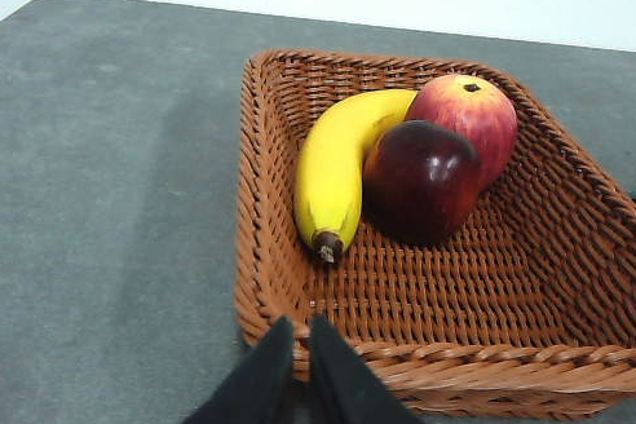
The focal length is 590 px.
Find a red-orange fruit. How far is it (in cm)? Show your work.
Pixel: (468, 113)
Edge pixels: (430, 82), (509, 158)
Size in pixels = sqrt((509 - 430)**2 + (158 - 82)**2) = 110 px
True size ~ 6.6 cm
Depth = focal length * true size / size in pixels = 590 * 6.6 / 110 = 35.4 cm
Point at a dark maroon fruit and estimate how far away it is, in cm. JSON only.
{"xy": [422, 177], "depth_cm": 30.2}
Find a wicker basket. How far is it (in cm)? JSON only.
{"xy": [486, 366], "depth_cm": 19.7}
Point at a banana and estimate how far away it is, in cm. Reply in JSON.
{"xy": [339, 167], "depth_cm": 31.5}
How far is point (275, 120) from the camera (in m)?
0.373
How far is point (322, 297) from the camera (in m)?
0.290
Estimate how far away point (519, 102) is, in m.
0.391
